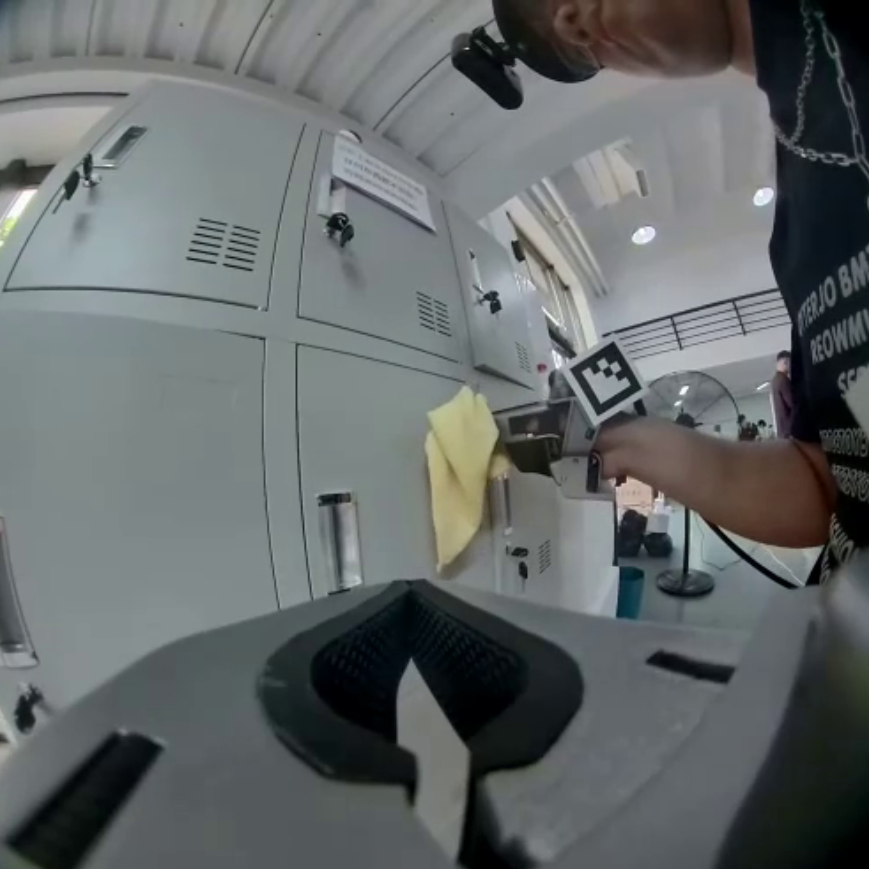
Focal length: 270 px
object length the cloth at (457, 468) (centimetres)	17.1
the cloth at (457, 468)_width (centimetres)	8.6
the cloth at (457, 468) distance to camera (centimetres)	27.8
